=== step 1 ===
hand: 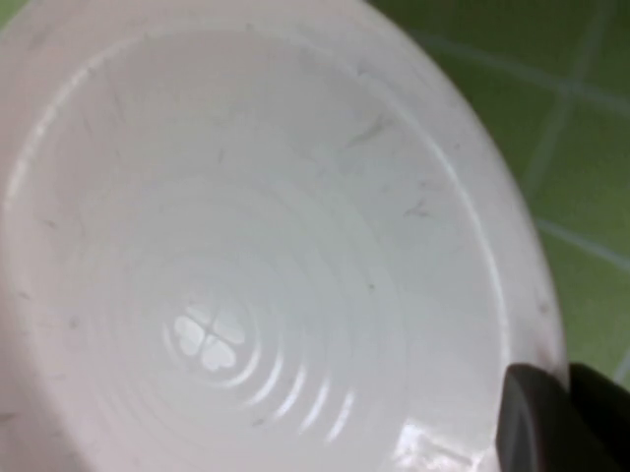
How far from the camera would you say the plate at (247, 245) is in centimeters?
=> Depth: 16.6 cm.
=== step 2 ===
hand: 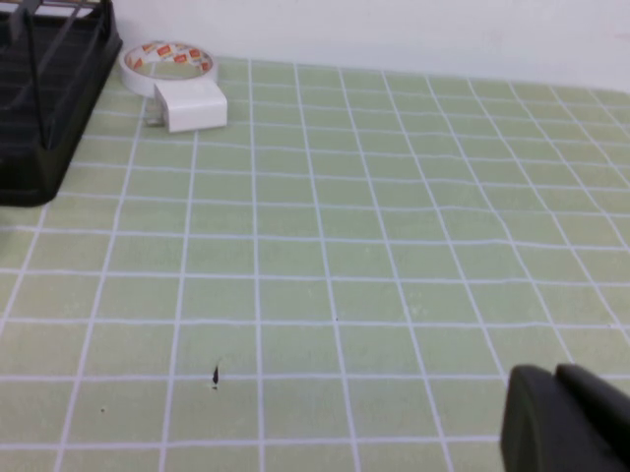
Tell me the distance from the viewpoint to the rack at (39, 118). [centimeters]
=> Roughly 42.2 cm from the viewpoint.
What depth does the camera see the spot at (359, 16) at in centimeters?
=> That's 64.5 cm.
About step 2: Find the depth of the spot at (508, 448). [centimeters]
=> Its depth is about 11.5 cm.
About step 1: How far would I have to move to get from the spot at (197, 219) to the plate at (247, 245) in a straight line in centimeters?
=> Straight line: 1.7 cm.
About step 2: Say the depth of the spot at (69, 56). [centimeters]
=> Roughly 55.7 cm from the viewpoint.
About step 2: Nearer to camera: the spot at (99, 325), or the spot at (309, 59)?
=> The spot at (99, 325) is closest.
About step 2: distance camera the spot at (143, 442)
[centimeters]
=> About 30.6 cm from the camera.
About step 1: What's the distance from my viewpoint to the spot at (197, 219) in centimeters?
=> 17.0 cm.
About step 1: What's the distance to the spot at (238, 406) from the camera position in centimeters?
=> Depth: 17.8 cm.
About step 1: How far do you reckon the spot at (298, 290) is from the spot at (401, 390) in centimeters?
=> roughly 3.8 cm
